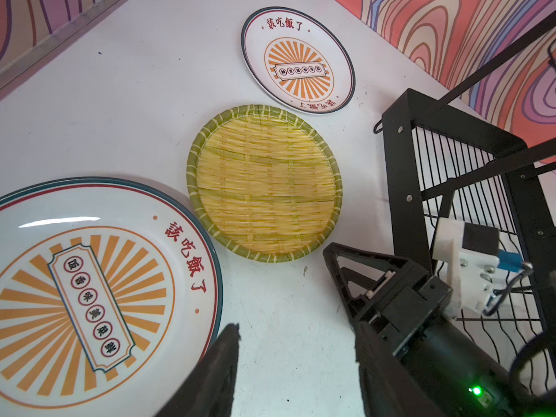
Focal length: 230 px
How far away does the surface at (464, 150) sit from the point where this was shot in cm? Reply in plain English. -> I'd estimate 40.9 centimeters.
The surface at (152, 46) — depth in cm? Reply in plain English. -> It's about 29.3 centimeters away.
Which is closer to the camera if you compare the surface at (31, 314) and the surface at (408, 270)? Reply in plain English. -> The surface at (408, 270), by the look of it.
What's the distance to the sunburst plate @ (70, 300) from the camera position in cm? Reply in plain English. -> That's 20.2 centimeters.
